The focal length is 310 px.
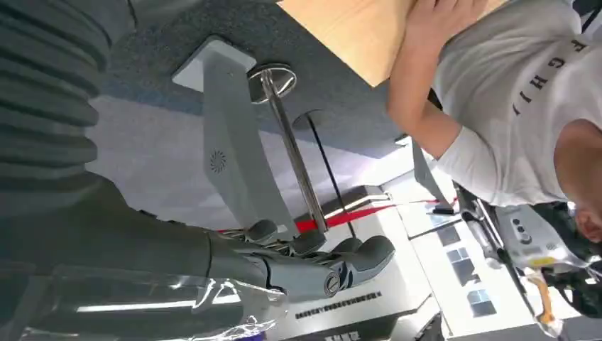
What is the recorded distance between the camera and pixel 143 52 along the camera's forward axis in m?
1.312

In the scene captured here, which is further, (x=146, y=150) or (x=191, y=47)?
(x=146, y=150)

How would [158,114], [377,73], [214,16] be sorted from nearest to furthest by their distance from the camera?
[377,73] → [214,16] → [158,114]

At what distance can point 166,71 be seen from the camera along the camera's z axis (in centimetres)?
146.0

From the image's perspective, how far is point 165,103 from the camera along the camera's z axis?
1.665 m

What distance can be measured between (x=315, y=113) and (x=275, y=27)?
1002mm

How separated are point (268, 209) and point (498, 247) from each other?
4.244 ft

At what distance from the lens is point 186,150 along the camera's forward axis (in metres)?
2.211

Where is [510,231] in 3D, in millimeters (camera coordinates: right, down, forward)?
(1061, 302, 1548)

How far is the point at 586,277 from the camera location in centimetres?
141.4

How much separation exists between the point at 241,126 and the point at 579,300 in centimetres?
175.3

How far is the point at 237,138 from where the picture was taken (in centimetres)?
130.8

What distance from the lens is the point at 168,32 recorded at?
1262mm

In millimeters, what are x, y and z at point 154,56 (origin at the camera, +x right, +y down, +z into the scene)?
(-653, -516, 1354)

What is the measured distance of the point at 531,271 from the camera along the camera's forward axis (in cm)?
147.1

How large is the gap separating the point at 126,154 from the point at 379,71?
192.6 centimetres

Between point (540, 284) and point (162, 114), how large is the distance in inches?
83.70

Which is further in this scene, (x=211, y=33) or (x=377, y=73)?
(x=211, y=33)

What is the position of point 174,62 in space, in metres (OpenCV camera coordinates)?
(-0.592, -0.515, 1.423)

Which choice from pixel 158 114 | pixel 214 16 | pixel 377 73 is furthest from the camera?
pixel 158 114

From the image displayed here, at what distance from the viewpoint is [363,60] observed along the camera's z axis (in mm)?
525

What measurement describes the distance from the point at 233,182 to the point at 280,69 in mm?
797
